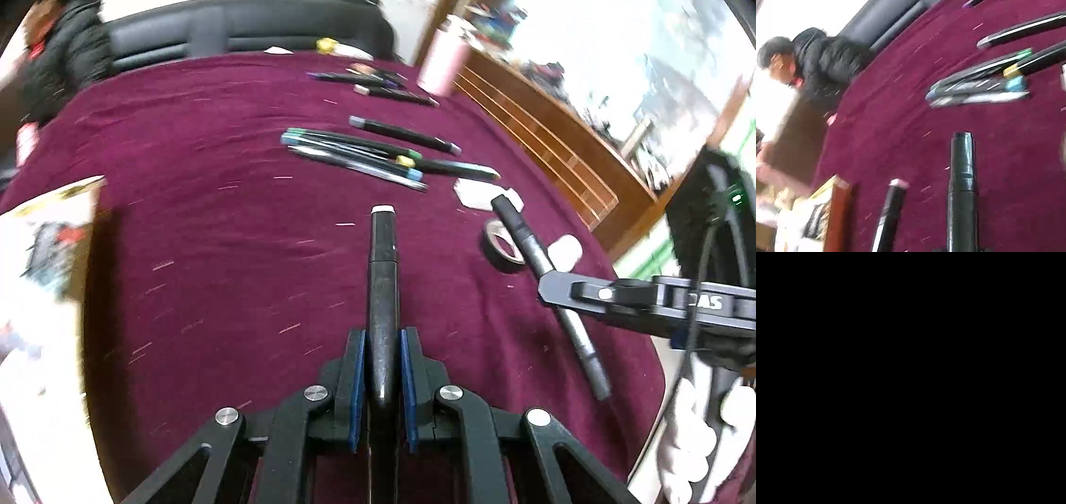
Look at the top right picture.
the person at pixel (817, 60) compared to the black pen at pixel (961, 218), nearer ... black pen
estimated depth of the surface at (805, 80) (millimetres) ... 1133
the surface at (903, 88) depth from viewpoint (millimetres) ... 488
